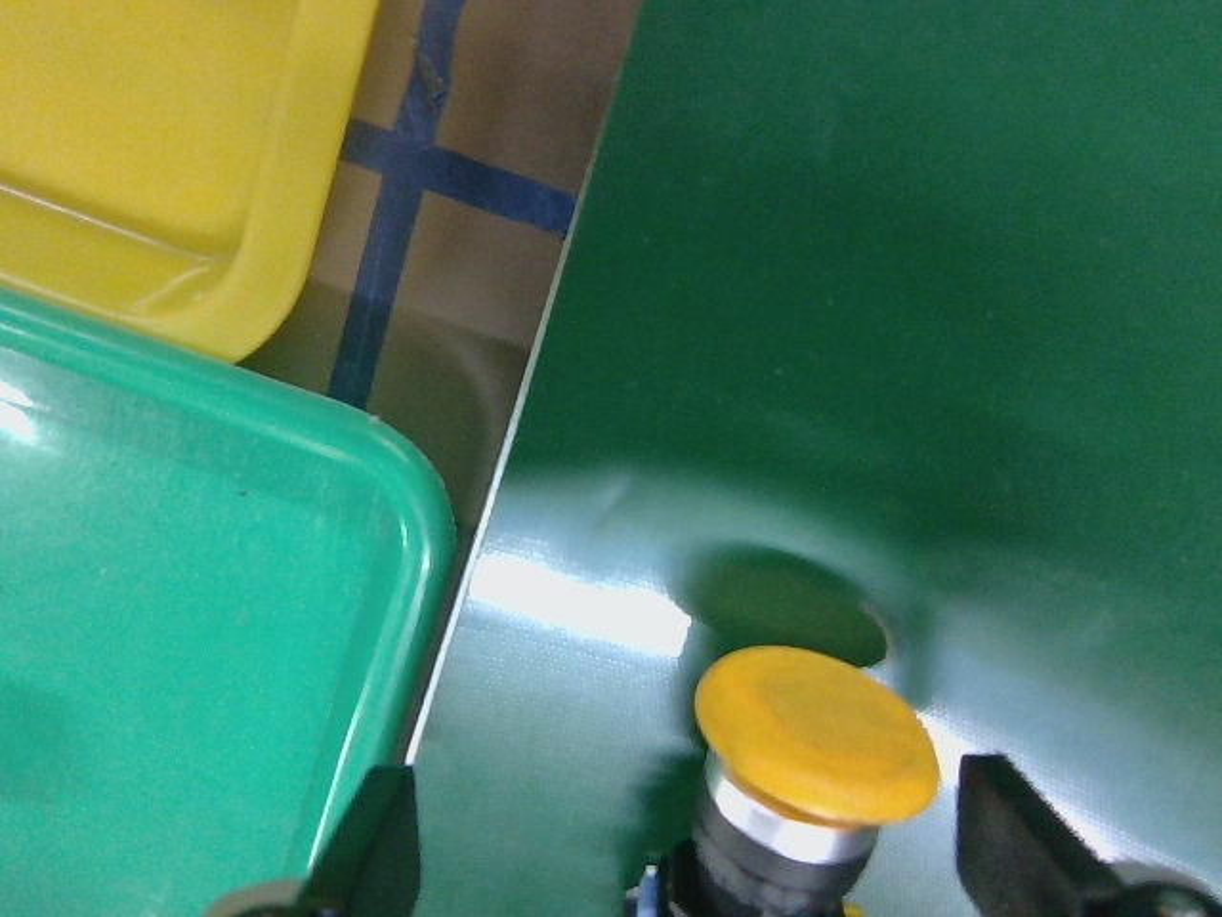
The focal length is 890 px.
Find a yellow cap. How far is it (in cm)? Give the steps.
Location: (808, 734)
Opposite edges: (696, 713), (936, 761)
Size in pixels = sqrt((936 - 696)^2 + (761 - 713)^2) = 245 px
Physical size: about 3.7 cm
Depth = focal length * physical size / size in pixels = 890 * 3.7 / 245 = 13.4 cm
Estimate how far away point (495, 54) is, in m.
0.195
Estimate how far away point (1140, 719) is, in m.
0.151
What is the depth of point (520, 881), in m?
0.168
